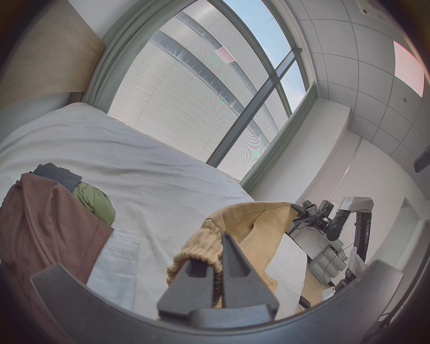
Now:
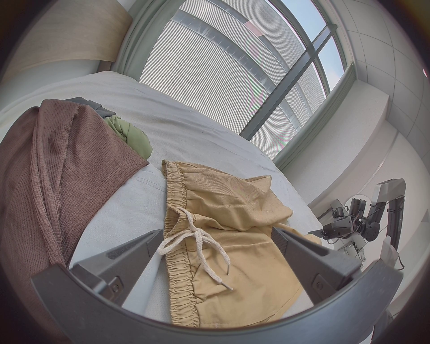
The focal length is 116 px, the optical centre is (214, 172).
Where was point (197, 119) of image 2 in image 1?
[162, 157]
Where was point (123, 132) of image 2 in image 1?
[90, 204]
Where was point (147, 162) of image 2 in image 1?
[112, 229]
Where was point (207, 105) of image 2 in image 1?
[174, 136]
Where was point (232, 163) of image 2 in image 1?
[192, 205]
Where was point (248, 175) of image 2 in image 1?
[208, 213]
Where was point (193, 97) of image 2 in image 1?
[160, 130]
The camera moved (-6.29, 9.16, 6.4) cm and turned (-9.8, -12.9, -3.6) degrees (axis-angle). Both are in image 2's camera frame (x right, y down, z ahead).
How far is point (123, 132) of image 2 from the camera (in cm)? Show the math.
In image 1: (90, 204)
Lens distortion: too large to triangulate
Depth by eye ≈ 17.1 cm
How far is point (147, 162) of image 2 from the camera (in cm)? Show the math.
In image 1: (112, 229)
Lens distortion: too large to triangulate
Depth by eye ≈ 18.4 cm
